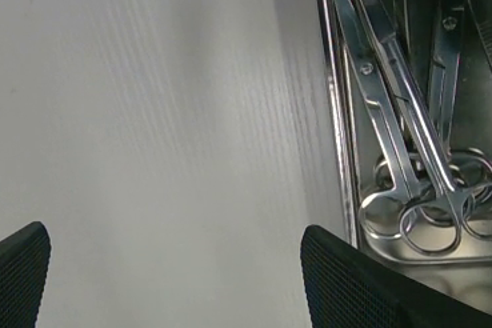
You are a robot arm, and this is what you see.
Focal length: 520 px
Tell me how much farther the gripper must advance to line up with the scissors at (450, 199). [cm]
approx. 6.7 cm
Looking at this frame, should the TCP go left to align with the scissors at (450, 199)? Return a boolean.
false
